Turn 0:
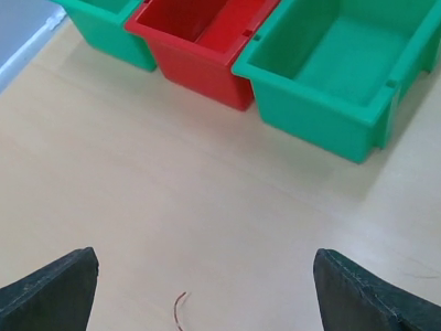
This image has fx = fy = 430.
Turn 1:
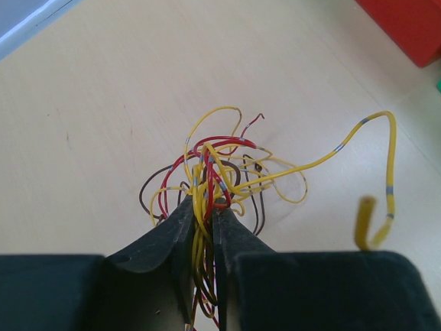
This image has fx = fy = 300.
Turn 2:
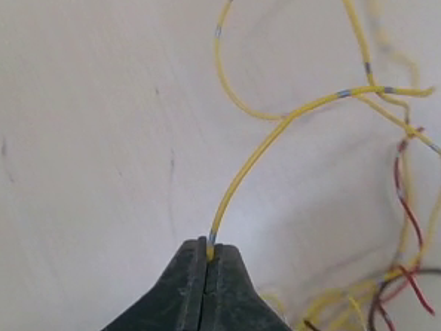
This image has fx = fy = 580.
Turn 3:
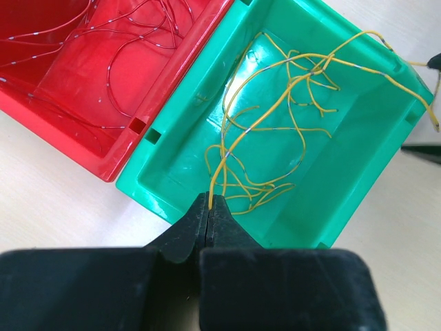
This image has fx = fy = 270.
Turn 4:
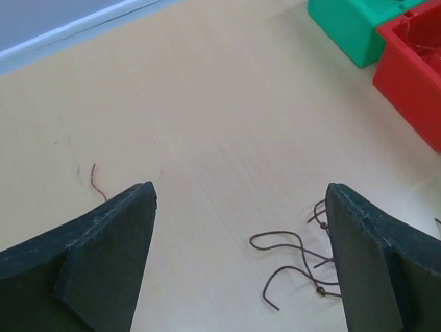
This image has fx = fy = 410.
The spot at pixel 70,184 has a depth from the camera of 394mm.
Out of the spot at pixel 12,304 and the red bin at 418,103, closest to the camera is the spot at pixel 12,304.
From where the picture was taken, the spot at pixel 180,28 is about 468mm away.
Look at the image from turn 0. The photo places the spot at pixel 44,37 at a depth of 559mm.
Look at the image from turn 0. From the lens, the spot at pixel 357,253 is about 327mm away.
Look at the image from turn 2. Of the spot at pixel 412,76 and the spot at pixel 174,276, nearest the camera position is the spot at pixel 174,276.
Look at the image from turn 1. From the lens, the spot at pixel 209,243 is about 119mm away.
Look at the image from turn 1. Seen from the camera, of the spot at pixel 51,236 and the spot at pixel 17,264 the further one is the spot at pixel 51,236.
